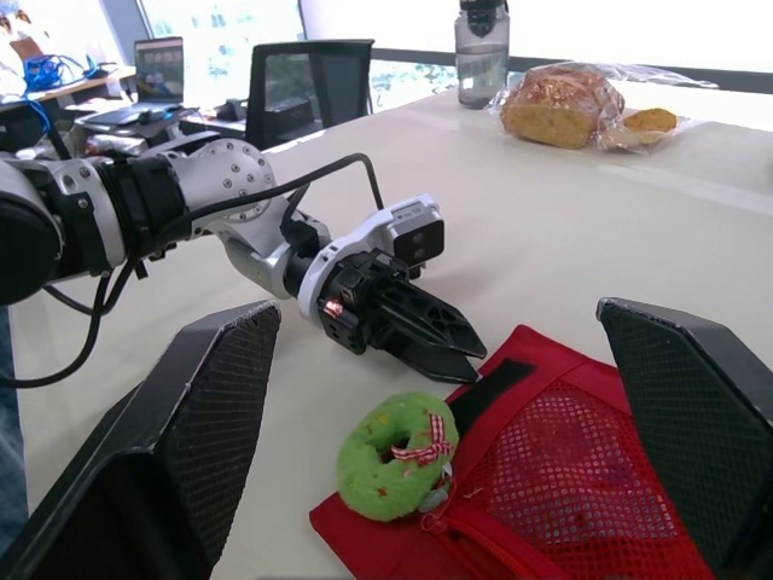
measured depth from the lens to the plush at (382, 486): 22.7 centimetres
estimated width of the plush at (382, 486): 7.1 centimetres
